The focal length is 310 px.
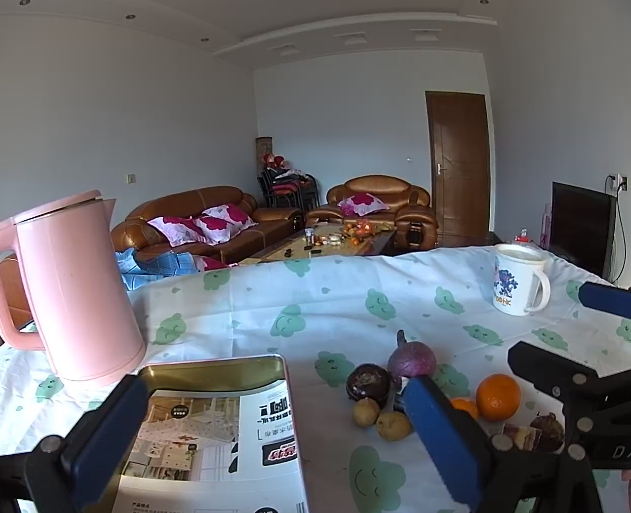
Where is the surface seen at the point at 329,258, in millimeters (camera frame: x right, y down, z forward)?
(23, 2, 518)

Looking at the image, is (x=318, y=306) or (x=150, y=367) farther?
(x=318, y=306)

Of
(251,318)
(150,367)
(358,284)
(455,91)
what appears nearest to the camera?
(150,367)

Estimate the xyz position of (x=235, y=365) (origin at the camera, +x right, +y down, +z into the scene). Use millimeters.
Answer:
(-77, 106, 282)

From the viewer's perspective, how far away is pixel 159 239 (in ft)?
7.591

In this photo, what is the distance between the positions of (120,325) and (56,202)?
0.560ft

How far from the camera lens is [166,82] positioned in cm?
280.3

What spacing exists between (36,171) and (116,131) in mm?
913

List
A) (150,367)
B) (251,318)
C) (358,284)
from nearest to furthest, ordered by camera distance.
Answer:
(150,367), (251,318), (358,284)

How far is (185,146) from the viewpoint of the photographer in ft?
10.458

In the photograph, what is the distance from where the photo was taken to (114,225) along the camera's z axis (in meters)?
2.371

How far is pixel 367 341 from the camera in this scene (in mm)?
383

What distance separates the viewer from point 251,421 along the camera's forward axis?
0.822 feet

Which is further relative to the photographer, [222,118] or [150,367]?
[222,118]

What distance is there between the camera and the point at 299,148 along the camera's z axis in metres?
4.505

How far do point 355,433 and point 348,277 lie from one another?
0.943 feet

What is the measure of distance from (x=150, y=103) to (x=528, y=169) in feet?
13.381

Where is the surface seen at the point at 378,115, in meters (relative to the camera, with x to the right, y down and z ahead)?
(0.937, -2.014, 4.038)

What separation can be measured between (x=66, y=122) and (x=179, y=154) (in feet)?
4.687

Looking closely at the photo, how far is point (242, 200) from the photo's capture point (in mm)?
3746

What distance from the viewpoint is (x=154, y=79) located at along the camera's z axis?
262.2cm

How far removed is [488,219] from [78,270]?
15.247 ft

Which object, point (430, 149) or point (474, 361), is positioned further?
point (430, 149)
